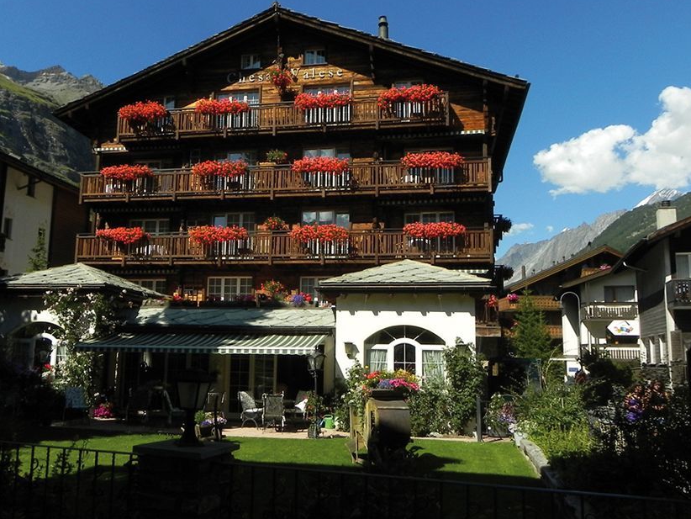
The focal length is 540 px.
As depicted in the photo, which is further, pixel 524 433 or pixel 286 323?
pixel 286 323

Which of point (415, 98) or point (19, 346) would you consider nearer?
point (19, 346)

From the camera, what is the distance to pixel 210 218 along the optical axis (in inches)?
964

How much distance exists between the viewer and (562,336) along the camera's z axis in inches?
1776

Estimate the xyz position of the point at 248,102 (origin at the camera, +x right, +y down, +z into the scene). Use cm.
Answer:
(-459, -740, 2549)

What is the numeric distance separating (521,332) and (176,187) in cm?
2690

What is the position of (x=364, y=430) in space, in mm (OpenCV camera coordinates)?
(377, 3426, 10738)

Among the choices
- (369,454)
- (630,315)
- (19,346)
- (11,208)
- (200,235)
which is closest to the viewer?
(369,454)

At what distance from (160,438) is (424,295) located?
8.03 m

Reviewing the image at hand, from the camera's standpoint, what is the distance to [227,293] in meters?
23.7

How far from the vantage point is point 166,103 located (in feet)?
86.3

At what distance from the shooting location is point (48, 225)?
32.7 m

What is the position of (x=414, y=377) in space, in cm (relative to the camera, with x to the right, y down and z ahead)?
(190, 323, 1477)

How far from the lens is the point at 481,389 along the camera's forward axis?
47.5 ft

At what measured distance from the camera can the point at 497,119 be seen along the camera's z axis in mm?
24261

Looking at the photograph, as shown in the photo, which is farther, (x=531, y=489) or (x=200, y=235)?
(x=200, y=235)

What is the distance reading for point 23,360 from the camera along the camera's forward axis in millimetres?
16292

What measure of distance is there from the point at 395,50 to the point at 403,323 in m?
13.7

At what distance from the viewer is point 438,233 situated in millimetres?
21290

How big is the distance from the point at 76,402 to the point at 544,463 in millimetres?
12989

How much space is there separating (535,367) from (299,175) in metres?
12.1

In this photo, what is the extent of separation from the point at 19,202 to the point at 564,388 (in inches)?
1220

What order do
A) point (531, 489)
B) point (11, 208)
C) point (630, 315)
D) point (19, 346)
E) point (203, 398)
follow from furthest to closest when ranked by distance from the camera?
1. point (630, 315)
2. point (11, 208)
3. point (19, 346)
4. point (203, 398)
5. point (531, 489)
